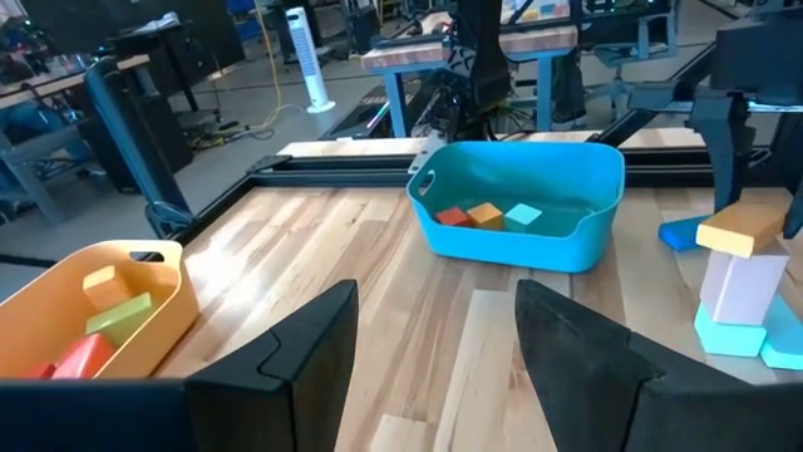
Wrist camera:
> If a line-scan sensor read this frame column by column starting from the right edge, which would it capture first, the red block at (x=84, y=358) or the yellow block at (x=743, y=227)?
the yellow block
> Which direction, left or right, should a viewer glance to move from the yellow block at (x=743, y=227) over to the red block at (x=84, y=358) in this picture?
left
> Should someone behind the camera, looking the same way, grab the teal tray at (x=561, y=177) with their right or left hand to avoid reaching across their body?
right
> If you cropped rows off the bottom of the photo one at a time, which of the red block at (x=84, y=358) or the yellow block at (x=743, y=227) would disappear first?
the red block
